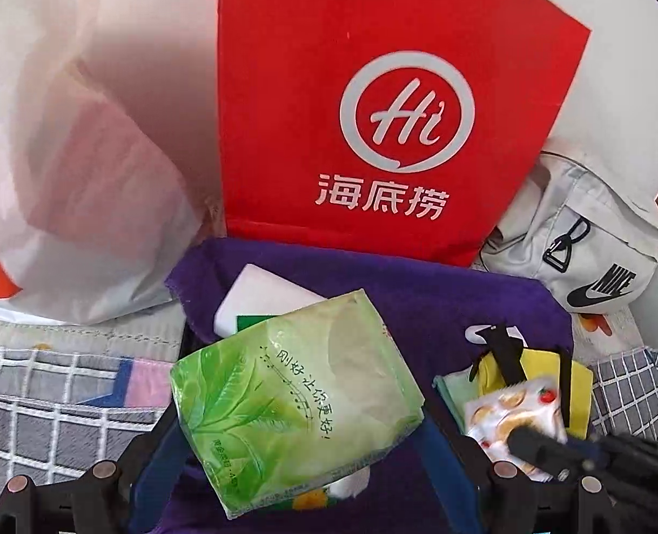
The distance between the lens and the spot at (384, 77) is 16 cm.
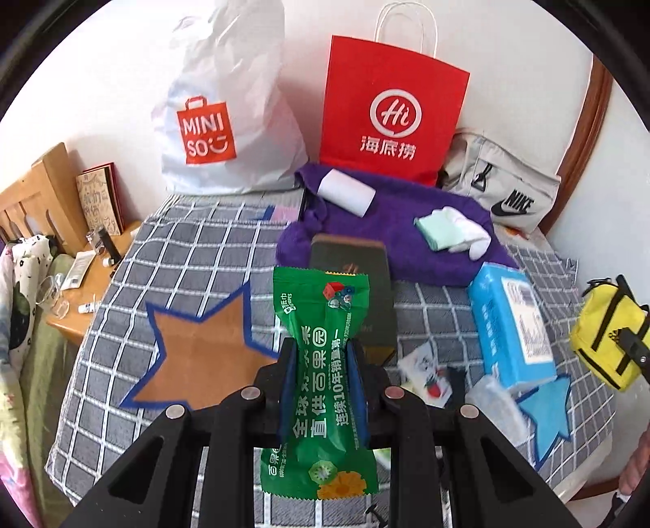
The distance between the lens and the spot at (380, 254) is 25 cm.
